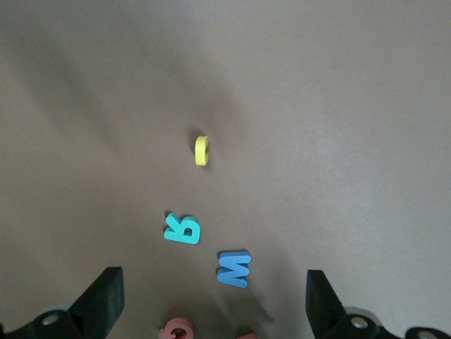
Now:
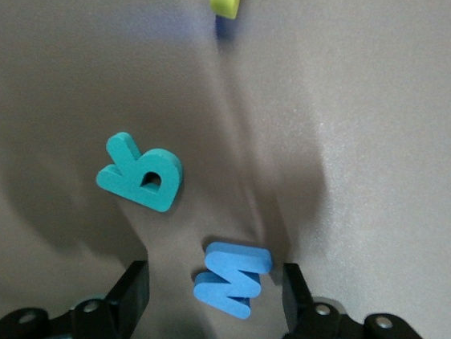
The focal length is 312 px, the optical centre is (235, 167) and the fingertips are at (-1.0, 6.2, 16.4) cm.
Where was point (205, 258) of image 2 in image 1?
[219, 261]
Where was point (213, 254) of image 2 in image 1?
[222, 258]
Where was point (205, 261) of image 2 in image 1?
[219, 262]
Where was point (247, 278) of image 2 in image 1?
[241, 266]
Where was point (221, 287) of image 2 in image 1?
[230, 273]
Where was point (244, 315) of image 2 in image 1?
[244, 285]
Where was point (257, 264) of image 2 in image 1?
[245, 259]
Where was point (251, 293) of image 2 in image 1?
[245, 273]
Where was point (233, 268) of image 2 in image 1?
[233, 263]
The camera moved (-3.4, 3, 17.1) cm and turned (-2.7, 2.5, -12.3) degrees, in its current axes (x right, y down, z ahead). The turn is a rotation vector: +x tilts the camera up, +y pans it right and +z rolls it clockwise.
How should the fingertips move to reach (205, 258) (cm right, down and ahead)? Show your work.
In image 1: (219, 261)
Lens distortion: small
Without the rotation = (219, 261) rotated by (2.7, -2.5, 12.3) degrees = (188, 239)
Shift in y = 239 - 258 = -19 px
Pixels from centre = 239 - 167 = 72 px
Depth = (focal length * move down - pixels from centre * move ahead) / shift = (312 * 3 - 72 * 17.1) / (-19) = (936 - 1231.2) / (-19) = -295.2 / (-19) = 15.5 cm
Right of the camera = (x - centre x) * depth / focal length = (205 - 235) * 15.5 / 312 = -1.5 cm
Down from the camera = (y - centre y) * depth / focal length = (258 - 167) * 15.5 / 312 = 4.5 cm
Offset = (right, down, depth) - fingertips = (-1.5, 4.5, 15.5) - (-1.0, 6.2, 16.4) = (-0.5, -1.7, -0.9) cm
Would closing now pinch that exact spot? maybe
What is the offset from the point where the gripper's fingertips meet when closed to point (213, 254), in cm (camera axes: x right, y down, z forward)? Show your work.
In image 1: (222, 258)
Lens distortion: small
Without the rotation = (222, 258) rotated by (2.7, -2.5, 12.3) degrees = (191, 236)
Shift in x = 191 - 213 = -22 px
Pixels from centre = 191 - 235 = -44 px
Depth = (focal length * move right - pixels from centre * move ahead) / shift = (312 * (-3.4) - (-44) * 17.1) / (-22) = (-1060.8 - (-752.4)) / (-22) = -308.4 / (-22) = 14.0 cm
Right of the camera = (x - centre x) * depth / focal length = (213 - 235) * 14.0 / 312 = -1.0 cm
Down from the camera = (y - centre y) * depth / focal length = (254 - 167) * 14.0 / 312 = 3.9 cm
Offset = (right, down, depth) - fingertips = (-1.0, 3.9, 14.0) - (-1.0, 6.2, 16.4) = (0.0, -2.3, -2.4) cm
Would closing now pinch that exact spot? no
